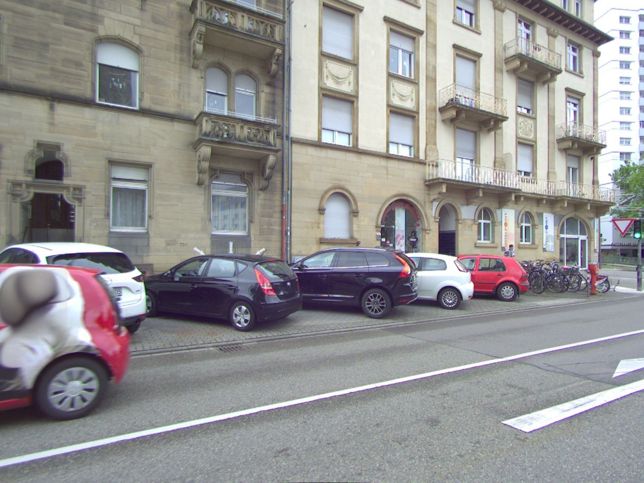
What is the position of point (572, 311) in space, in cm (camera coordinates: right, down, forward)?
(674, 182, 1056)

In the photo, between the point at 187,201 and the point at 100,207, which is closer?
the point at 100,207

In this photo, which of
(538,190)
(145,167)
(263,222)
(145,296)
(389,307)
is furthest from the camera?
(538,190)

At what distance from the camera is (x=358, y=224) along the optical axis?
16883mm

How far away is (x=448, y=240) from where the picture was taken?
20.3 m

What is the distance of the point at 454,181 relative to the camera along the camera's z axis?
61.4ft

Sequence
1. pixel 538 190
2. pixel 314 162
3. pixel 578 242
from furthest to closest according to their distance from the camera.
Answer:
pixel 578 242 > pixel 538 190 > pixel 314 162

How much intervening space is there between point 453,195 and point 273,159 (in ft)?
33.5

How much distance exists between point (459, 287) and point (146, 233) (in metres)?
9.72

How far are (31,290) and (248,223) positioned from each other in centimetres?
1051

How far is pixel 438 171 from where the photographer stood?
19.4 m

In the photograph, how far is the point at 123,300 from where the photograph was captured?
4134 millimetres

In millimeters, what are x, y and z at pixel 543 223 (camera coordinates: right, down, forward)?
(13373, -1016, 23674)

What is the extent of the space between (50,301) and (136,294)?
753 mm

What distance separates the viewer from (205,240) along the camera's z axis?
13660 mm

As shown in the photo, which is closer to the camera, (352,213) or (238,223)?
(238,223)

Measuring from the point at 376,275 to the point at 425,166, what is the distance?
10845mm

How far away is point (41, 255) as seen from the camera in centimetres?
645

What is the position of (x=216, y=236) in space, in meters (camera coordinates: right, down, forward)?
(-3.66, -0.18, 13.82)

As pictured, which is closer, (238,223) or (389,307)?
(389,307)

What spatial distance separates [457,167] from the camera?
18554 mm

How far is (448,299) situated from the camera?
11.2 metres

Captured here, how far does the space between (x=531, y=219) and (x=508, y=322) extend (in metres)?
16.7
